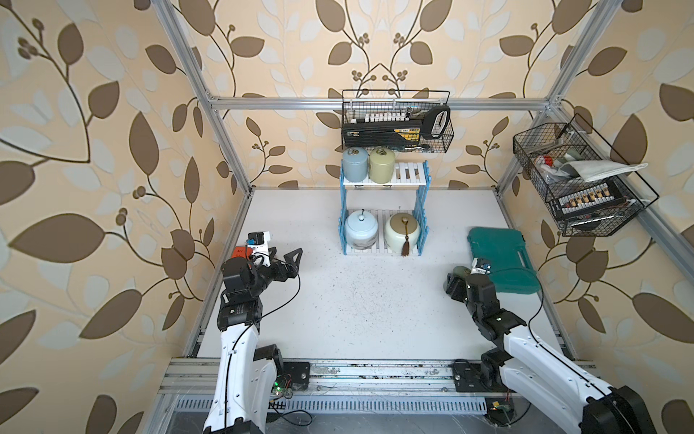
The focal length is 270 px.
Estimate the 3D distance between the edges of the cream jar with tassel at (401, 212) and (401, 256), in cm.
16.1
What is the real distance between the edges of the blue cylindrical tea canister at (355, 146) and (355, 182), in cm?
11.9
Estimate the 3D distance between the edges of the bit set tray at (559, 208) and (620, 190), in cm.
12.7
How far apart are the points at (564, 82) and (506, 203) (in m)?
0.535
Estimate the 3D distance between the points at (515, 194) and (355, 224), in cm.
75.0
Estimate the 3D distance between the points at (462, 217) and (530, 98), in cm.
53.1
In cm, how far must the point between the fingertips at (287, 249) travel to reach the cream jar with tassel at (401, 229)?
39.4
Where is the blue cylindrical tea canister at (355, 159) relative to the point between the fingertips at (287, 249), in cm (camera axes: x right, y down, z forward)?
20.2, -27.2, 2.1
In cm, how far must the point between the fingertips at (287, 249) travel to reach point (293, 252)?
7.1
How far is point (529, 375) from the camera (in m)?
0.584
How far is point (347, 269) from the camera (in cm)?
97.2
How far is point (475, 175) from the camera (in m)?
1.207
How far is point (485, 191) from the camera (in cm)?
124.0
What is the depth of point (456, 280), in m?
0.799
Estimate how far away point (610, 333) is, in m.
0.740
